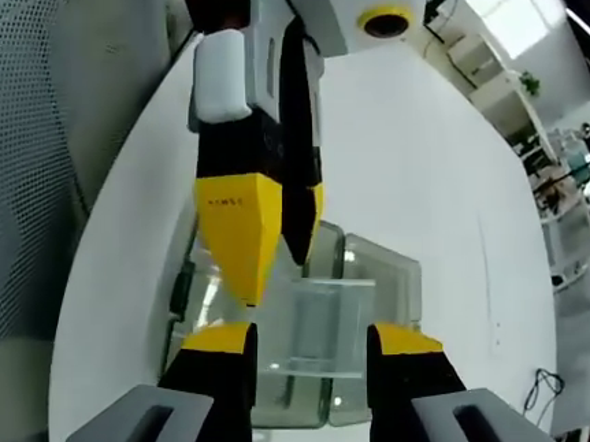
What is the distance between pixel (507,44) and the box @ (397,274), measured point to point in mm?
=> Approx. 5309 millimetres
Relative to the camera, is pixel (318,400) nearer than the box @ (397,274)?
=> Yep
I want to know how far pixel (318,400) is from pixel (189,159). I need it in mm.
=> Approx. 225 millimetres
